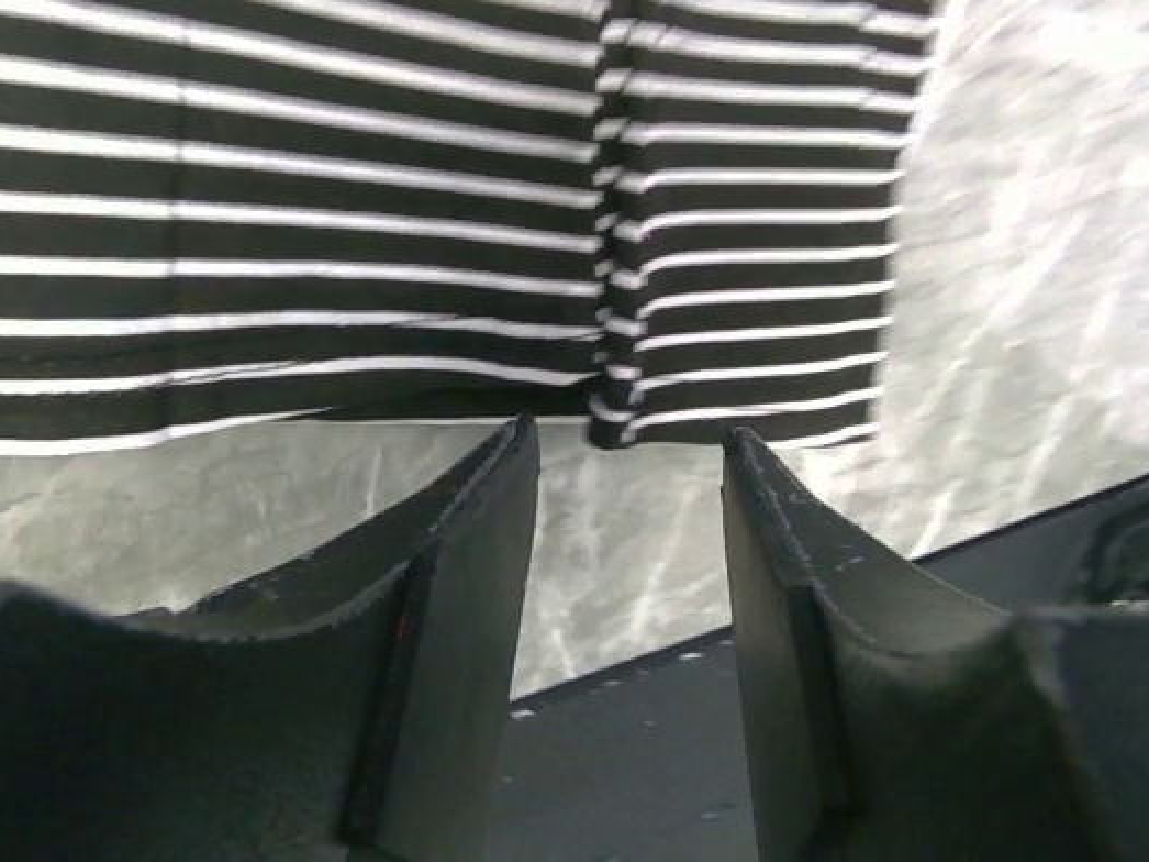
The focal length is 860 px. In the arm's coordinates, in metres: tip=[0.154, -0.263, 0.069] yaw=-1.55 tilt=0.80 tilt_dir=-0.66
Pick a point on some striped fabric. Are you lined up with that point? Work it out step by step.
Striped fabric: at (374, 113)
Going straight down, the gripper lands at: (518, 367)
Offset right in the image ≈ -0.027 m
Offset up in the image ≈ 0.055 m
Image right, in the arm's axes = (cos(yaw), sin(yaw)) = (cos(-1.55), sin(-1.55)) = (0.021, -1.000)
Image up, in the arm's axes = (-sin(yaw), cos(yaw)) = (1.000, 0.021)
Move = offset right × image right + offset up × image up = -0.027 × (0.021, -1.000) + 0.055 × (1.000, 0.021) = (0.054, 0.028) m
Target = tip + move = (0.154, -0.263) + (0.054, 0.028) = (0.208, -0.235) m
Distance to move = √(0.054² + 0.028²) = 0.061 m
Lined up (within 0.02 m)? 0.061 ≥ 0.02, so no
